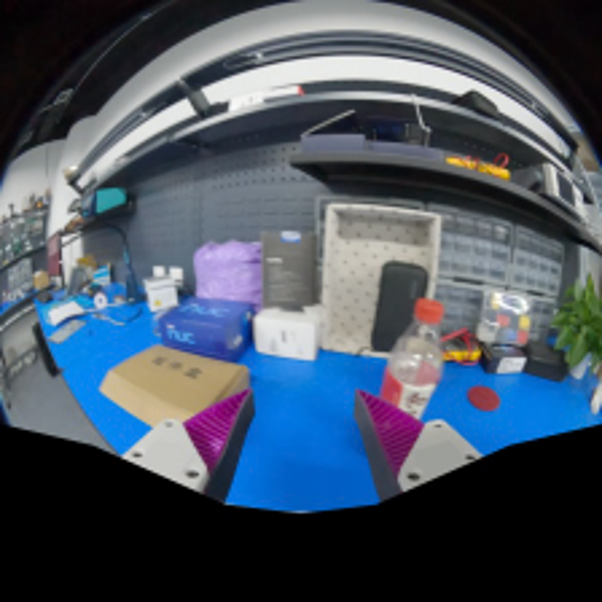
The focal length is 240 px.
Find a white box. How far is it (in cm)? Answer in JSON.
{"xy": [286, 331], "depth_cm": 52.9}
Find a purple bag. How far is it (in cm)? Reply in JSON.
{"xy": [229, 270], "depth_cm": 61.4}
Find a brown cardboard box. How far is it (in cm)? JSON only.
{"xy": [167, 382], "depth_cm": 32.2}
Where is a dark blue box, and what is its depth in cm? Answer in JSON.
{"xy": [205, 326], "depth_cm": 46.0}
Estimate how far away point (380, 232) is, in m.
0.527
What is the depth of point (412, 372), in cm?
20.8
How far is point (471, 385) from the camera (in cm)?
39.7
